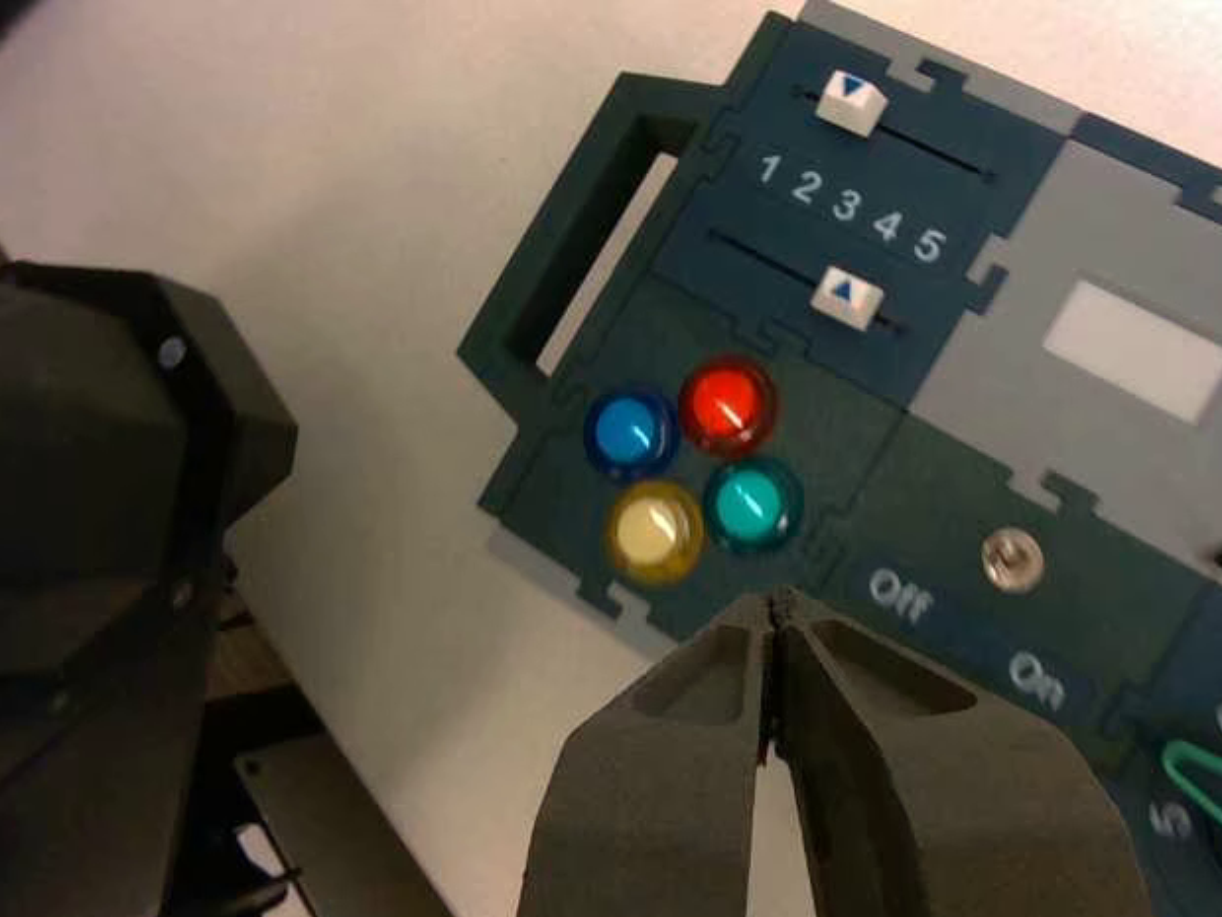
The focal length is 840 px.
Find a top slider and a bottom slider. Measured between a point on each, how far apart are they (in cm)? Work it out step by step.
Top slider: at (850, 105), depth ≈ 26.0 cm
Bottom slider: at (846, 296), depth ≈ 25.3 cm
Gap in the image plane ≈ 6.1 cm
Depth gap = 26.0 - 25.3 = 0.7 cm
Straight-line distance = √(gap in the image plane² + depth gap²) = √(6.1² + 0.7²) = 6.1 cm
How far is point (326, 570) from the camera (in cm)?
39.6
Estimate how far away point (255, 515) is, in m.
0.41
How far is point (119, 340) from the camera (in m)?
0.26
